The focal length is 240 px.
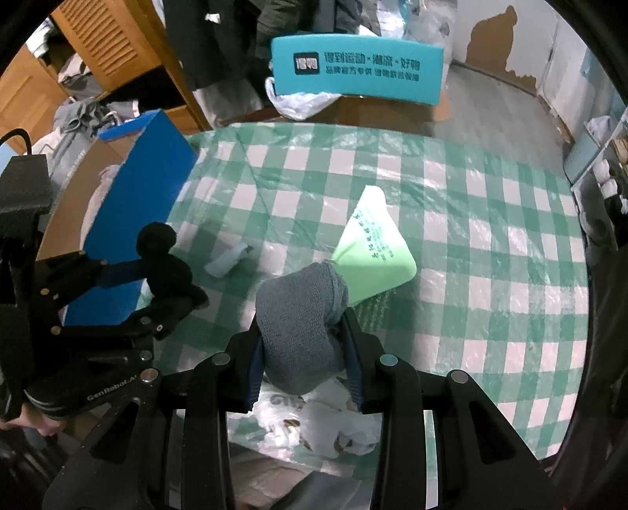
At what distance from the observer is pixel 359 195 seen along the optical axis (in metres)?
0.273

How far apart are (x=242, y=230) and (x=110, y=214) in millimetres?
163

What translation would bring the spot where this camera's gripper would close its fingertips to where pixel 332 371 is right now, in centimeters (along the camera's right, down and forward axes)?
(1.1, 1.6, -3.1)

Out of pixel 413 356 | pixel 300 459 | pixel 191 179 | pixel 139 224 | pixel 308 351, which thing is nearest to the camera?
pixel 308 351

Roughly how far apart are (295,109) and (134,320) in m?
0.480

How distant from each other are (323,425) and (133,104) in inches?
49.76

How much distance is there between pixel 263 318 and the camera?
3.89 inches

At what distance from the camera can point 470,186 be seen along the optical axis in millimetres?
243

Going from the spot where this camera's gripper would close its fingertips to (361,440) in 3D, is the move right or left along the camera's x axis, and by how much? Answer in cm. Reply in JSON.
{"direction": "right", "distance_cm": 4.3}

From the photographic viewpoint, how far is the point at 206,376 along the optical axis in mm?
65

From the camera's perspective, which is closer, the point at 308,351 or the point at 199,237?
the point at 308,351

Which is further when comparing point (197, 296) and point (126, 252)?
point (126, 252)

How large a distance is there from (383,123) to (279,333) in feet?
1.799

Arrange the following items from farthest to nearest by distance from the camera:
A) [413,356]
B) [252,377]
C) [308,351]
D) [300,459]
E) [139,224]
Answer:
[139,224] > [413,356] > [300,459] > [308,351] > [252,377]

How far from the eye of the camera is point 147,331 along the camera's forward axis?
0.116 m

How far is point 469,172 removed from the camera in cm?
24.5

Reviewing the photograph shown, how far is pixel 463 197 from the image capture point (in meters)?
0.244

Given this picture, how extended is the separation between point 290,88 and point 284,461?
599 mm

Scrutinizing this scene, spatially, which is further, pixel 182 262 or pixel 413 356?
pixel 413 356

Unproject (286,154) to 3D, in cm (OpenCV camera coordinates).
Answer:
(-2.3, -13.1, 30.3)

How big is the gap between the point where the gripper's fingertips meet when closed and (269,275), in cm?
13.6

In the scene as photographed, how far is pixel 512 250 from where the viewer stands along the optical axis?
0.693 feet

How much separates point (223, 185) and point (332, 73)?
321mm

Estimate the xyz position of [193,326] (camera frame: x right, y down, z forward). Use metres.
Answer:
(-0.123, 0.082, 0.242)

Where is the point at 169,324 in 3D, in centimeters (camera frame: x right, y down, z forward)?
(-9.1, 4.8, 14.1)

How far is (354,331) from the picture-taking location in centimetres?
9.3

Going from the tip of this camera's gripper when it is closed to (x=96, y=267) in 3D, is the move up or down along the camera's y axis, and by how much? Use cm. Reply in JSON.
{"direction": "up", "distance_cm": 2.6}
